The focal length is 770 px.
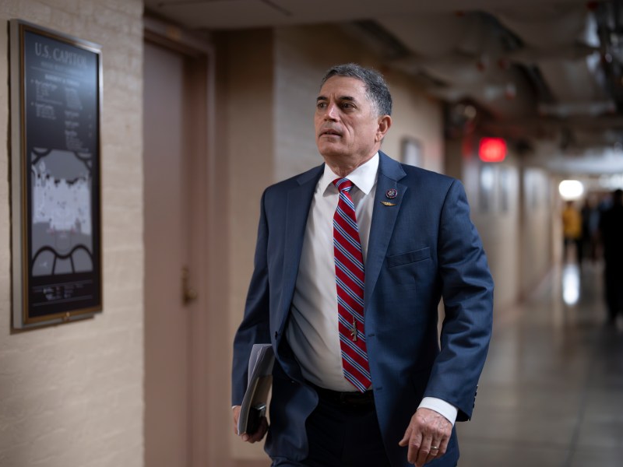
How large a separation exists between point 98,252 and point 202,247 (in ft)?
4.21

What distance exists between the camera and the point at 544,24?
5.00 m

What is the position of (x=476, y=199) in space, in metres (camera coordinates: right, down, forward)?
(2.05, -0.42, 9.59)

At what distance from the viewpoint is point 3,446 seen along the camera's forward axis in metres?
2.60

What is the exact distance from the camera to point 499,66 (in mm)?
6512

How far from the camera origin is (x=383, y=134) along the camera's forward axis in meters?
2.15

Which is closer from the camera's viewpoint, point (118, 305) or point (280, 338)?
point (280, 338)

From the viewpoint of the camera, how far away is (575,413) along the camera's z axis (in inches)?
222

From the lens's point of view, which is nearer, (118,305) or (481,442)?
(118,305)

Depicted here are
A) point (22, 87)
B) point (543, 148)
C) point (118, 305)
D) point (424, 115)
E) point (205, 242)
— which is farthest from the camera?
point (543, 148)

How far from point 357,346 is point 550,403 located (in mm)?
4436

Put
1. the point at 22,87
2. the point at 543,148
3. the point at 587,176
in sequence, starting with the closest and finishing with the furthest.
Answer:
the point at 22,87 → the point at 543,148 → the point at 587,176

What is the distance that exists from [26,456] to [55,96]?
50.5 inches

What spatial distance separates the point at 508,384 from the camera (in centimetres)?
665

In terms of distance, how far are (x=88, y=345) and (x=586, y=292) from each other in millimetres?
12949

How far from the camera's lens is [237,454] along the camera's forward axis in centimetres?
444

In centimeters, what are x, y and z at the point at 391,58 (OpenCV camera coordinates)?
(62, -135, 594)

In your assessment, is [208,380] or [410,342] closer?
[410,342]

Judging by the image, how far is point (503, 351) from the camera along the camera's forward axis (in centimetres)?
824

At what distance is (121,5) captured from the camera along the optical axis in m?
3.22

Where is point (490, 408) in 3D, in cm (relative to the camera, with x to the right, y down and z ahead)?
(136, 133, 586)

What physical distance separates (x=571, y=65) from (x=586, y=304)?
21.8 feet

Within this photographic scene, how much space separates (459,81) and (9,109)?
15.0 ft
